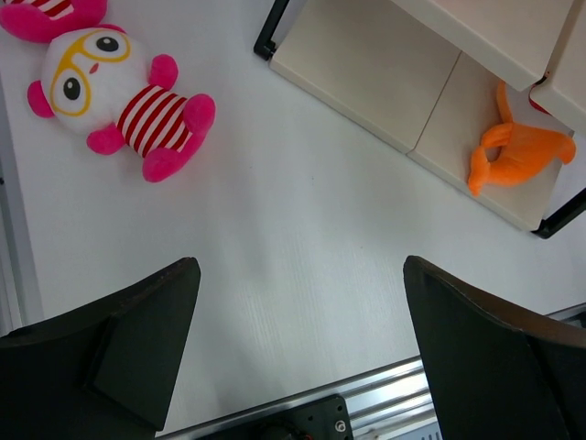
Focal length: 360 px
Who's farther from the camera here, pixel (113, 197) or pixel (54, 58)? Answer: pixel (113, 197)
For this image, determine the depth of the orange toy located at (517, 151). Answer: around 49.1 cm
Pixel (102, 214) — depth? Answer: around 42.9 cm
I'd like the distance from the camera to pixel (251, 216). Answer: around 46.7 cm
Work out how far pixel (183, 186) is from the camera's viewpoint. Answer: around 45.2 cm
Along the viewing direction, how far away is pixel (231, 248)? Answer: around 45.8 cm
